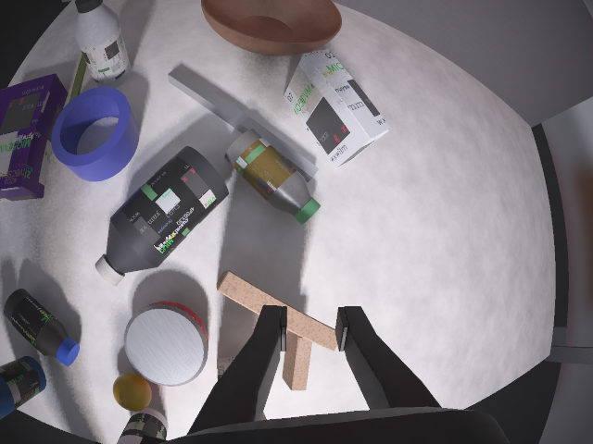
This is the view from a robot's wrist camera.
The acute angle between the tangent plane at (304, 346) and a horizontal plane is 0 deg.
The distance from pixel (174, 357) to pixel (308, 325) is 14 centimetres.
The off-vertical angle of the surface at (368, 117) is 90 deg.
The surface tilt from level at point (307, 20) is 43 deg.
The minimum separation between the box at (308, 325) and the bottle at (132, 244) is 5 centimetres.
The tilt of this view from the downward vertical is 21 deg.
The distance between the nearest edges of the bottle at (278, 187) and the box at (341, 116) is 6 centimetres.
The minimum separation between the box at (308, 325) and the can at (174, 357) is 4 centimetres.
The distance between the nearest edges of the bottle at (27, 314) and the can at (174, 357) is 6 centimetres.
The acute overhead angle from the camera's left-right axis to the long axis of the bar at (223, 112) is 34 deg.
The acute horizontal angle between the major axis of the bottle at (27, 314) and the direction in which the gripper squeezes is 25 deg.
